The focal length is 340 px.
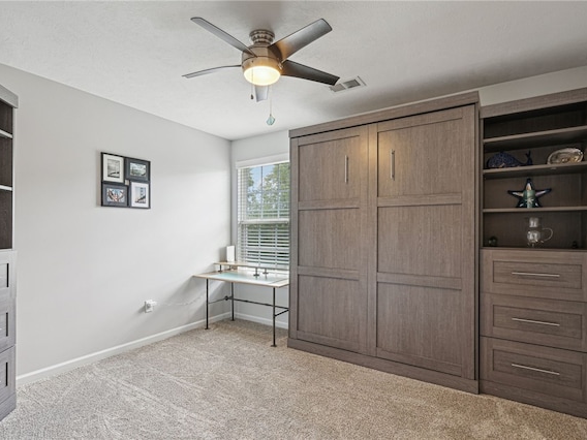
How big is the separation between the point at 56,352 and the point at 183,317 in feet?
4.64

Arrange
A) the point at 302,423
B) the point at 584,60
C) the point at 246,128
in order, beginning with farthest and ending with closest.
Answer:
1. the point at 246,128
2. the point at 584,60
3. the point at 302,423

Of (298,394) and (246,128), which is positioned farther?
(246,128)

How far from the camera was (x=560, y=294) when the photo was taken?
245 cm

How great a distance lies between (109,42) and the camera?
2.26m

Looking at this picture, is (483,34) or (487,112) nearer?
(483,34)

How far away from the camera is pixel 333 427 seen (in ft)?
7.24

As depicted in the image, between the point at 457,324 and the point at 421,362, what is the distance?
1.45 ft

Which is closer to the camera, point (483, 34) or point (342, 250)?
point (483, 34)

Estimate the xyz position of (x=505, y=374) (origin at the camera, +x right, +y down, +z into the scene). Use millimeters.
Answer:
(1560, 1139, 2609)

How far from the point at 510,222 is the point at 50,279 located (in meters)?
3.95

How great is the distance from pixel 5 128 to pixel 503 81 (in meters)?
3.86

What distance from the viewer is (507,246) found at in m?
3.01

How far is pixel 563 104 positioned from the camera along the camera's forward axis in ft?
8.36

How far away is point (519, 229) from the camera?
2.98 metres

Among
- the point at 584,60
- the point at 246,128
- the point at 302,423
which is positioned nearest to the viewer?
the point at 302,423

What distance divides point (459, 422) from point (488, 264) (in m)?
1.13

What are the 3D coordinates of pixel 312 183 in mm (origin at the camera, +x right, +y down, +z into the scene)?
(189, -372, 3510)

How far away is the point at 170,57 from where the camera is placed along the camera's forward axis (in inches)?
97.5

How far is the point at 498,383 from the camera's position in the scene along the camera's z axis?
2.63 m

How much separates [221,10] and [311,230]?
2117mm

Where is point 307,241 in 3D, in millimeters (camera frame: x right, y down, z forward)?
(138, 218, 3542)

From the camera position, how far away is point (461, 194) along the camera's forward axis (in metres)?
2.75
